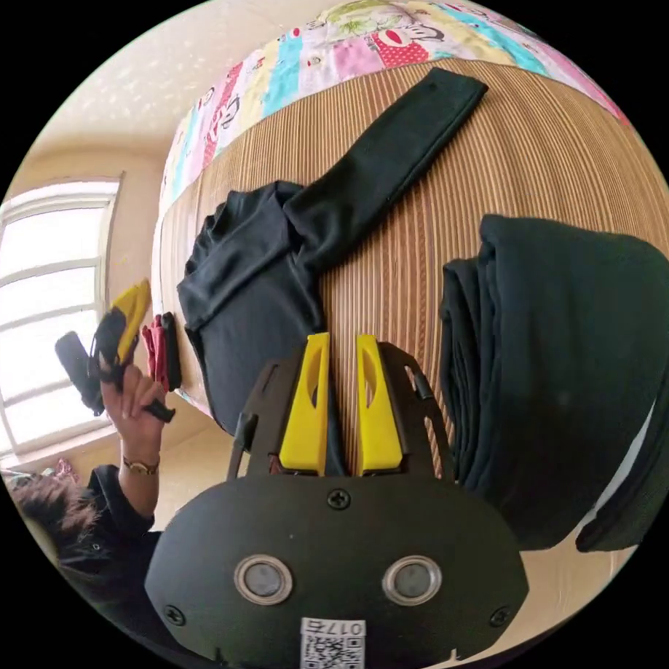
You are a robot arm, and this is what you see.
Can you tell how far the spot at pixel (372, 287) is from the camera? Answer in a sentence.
Along the camera's viewing axis, the spot at pixel (372, 287) is 294 millimeters out.

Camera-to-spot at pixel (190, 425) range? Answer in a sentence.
The range from the camera to the spot at pixel (190, 425) is 1528 millimeters.

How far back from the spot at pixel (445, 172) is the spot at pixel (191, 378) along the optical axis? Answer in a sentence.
Relative to the camera, the spot at pixel (191, 378) is deeper than the spot at pixel (445, 172) by 527 millimeters.

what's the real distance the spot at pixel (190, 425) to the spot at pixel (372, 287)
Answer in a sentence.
distance from the spot at pixel (190, 425) to the spot at pixel (372, 287) is roughly 2107 millimeters

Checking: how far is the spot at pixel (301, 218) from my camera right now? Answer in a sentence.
From the lens, the spot at pixel (301, 218) is about 299 millimeters away.

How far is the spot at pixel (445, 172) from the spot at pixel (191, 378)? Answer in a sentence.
The vector from the spot at pixel (445, 172) to the spot at pixel (191, 378) has a length of 1030 millimeters.

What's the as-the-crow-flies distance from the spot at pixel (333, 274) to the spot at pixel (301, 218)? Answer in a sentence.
The segment joining the spot at pixel (333, 274) and the spot at pixel (301, 218) has a length of 107 millimeters.

